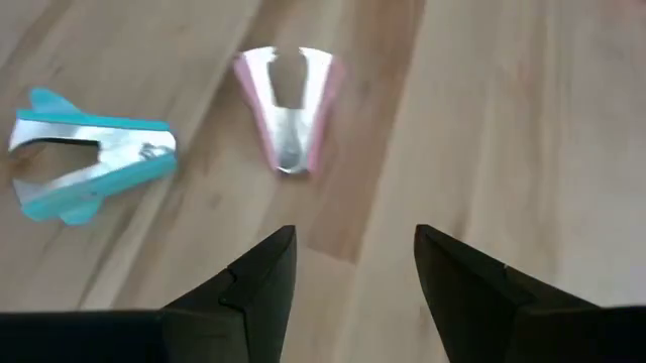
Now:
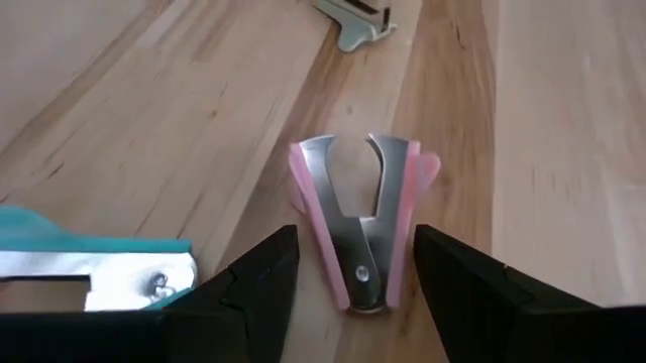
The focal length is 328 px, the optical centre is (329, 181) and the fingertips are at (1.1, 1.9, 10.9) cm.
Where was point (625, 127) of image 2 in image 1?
[522, 59]
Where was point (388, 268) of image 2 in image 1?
[308, 145]
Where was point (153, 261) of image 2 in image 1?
[143, 135]
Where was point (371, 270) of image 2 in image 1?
[297, 146]
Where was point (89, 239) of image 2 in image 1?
[99, 118]
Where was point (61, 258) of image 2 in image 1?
[79, 129]
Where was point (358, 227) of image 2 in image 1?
[288, 115]
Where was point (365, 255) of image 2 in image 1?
[293, 135]
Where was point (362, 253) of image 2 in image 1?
[291, 134]
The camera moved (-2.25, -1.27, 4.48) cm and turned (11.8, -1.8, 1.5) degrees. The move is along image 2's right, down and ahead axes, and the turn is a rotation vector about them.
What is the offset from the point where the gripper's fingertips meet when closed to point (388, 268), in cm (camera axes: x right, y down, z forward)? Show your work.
In image 1: (308, 145)
Lens distortion: small
Corrected for the turn = (308, 145) rotated by (-11.8, 1.8, -1.5) degrees = (318, 213)
Shift in x = 318 - 388 = -70 px
Pixels from centre = 318 - 329 = -11 px
Depth = (focal length × move right - pixels from centre × move ahead) / shift = (328 × (-2.25) - (-11) × 4.48) / (-70) = (-738 - (-49.28)) / (-70) = -688.72 / (-70) = 9.8 cm
Right of the camera = (x - centre x) × depth / focal length = (388 - 329) × 9.8 / 328 = 1.8 cm
Down from the camera = (y - centre y) × depth / focal length = (268 - 181) × 9.8 / 328 = 2.6 cm
Offset = (right, down, depth) - fingertips = (1.8, 2.6, 9.8) - (1.1, 1.9, 10.9) = (0.7, 0.7, -1.1) cm
Between the fingers? yes
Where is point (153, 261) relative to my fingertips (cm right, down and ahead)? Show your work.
In image 1: (143, 135)
Lens distortion: small
Corrected for the turn = (143, 135) rotated by (-11.8, 1.8, -1.5) degrees = (157, 208)
Shift in y = 208 - 261 = -53 px
Pixels from centre = 208 - 181 = 27 px
Depth = (focal length × move down - pixels from centre × move ahead) / shift = (328 × (-1.27) - 27 × 4.48) / (-53) = (-416.56 - 120.96) / (-53) = -537.52 / (-53) = 10.1 cm
Right of the camera = (x - centre x) × depth / focal length = (153 - 329) × 10.1 / 328 = -5.4 cm
Down from the camera = (y - centre y) × depth / focal length = (261 - 181) × 10.1 / 328 = 2.5 cm
Offset = (right, down, depth) - fingertips = (-5.4, 2.5, 10.1) - (1.1, 1.9, 10.9) = (-6.5, 0.6, -0.8) cm
Between the fingers? no
